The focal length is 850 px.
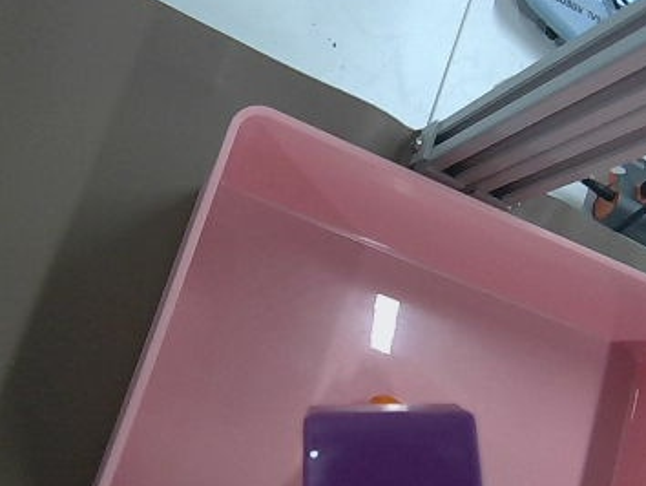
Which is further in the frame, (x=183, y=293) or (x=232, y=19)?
(x=232, y=19)

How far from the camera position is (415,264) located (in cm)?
50.2

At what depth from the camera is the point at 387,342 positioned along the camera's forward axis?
0.49 metres

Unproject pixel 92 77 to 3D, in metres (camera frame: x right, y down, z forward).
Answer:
(-0.124, -0.089, 0.461)

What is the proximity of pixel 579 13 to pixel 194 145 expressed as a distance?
0.36m

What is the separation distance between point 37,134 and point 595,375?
0.36 meters

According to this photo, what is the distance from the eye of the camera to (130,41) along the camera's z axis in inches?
18.56

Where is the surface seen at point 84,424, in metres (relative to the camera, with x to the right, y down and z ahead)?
(-0.119, 0.091, 0.426)

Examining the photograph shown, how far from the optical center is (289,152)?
40.9cm

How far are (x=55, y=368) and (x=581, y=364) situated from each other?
1.031 ft

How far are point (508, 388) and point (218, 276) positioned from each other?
0.621 feet

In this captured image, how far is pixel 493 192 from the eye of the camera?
0.50 meters

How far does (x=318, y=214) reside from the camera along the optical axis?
0.47 metres

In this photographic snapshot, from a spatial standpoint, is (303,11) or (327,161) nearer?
(327,161)

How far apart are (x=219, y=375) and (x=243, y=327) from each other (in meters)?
0.03

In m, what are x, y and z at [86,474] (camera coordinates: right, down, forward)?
(-0.118, 0.115, 0.422)

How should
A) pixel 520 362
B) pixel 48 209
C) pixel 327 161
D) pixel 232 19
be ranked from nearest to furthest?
pixel 327 161
pixel 48 209
pixel 520 362
pixel 232 19

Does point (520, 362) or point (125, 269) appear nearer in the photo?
point (125, 269)

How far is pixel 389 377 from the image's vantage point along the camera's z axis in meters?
0.48

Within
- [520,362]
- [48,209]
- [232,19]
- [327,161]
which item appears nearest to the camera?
[327,161]

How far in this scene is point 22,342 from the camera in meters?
0.42

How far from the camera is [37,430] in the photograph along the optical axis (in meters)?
0.42

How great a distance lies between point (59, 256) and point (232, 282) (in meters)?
0.09
